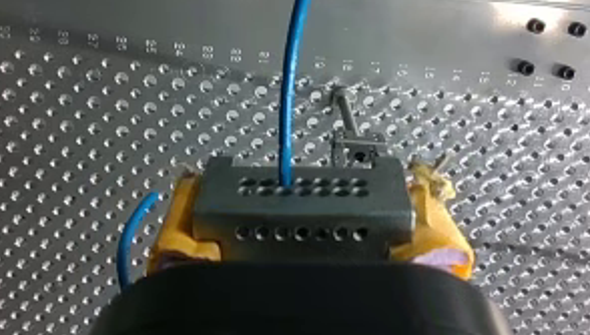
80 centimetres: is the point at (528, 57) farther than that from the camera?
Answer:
No.
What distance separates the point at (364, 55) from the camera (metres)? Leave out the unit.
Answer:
0.428
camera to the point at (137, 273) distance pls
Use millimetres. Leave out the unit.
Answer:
494
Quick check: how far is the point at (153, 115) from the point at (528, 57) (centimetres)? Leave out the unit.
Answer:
27.5
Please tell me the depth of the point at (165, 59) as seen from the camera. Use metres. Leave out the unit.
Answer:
0.428
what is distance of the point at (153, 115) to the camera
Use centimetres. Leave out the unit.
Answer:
44.4
